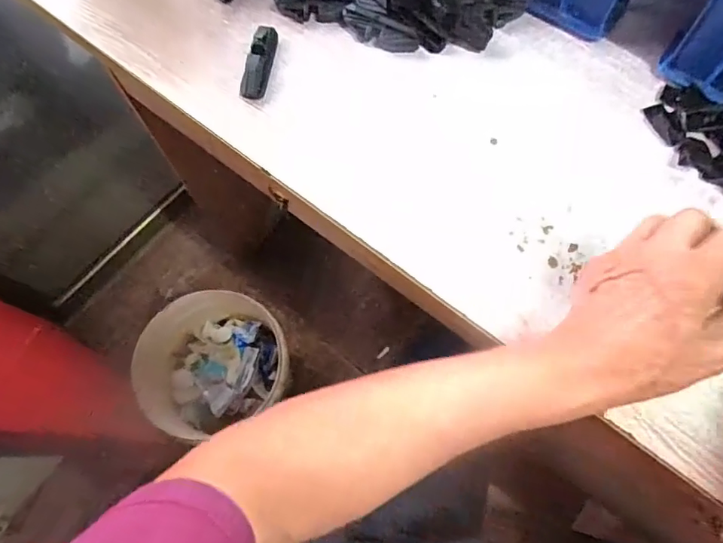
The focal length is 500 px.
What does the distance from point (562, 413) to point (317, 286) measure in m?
0.895

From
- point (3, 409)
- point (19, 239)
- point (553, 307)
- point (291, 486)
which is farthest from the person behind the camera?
point (19, 239)

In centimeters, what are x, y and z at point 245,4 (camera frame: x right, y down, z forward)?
(-11.0, -25.1, 47.6)

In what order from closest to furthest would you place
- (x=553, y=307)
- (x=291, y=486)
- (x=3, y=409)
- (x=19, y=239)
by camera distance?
(x=291, y=486) < (x=553, y=307) < (x=3, y=409) < (x=19, y=239)

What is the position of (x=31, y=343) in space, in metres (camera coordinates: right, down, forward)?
(-0.722, 0.157, 1.104)

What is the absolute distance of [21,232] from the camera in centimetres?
131.9

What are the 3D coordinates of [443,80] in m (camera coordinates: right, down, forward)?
(0.072, -0.169, 0.446)

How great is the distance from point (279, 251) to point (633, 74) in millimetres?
849

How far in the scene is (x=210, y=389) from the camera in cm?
98.8

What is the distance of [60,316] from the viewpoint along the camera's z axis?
1180mm

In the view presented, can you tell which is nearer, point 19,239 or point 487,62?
point 487,62

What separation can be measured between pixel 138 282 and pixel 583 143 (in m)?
1.091

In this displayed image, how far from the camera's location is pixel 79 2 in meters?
0.466

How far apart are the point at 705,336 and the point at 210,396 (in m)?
0.879

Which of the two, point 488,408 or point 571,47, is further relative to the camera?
point 571,47

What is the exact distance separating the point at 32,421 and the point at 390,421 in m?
1.155

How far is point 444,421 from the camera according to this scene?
0.303 metres

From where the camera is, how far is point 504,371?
30.3cm

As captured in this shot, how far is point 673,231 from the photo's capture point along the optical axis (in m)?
0.309

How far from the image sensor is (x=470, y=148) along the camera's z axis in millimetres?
422

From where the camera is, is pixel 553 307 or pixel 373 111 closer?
pixel 553 307

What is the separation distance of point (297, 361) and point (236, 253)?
0.289 m

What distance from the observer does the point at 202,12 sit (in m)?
0.472
